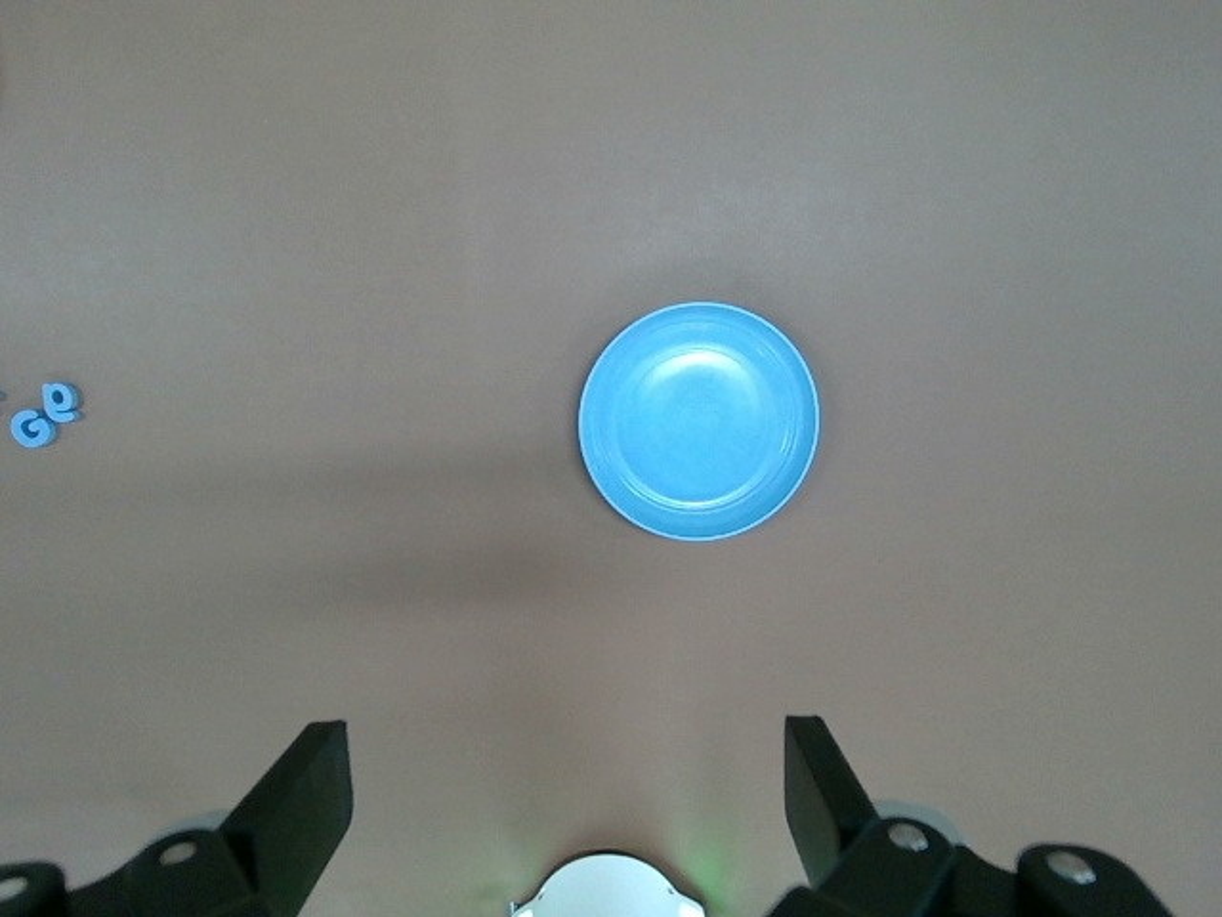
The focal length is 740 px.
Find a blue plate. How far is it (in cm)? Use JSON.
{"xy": [697, 419], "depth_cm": 62.5}
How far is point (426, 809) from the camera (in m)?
0.700
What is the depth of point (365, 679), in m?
0.674
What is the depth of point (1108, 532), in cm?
65.0
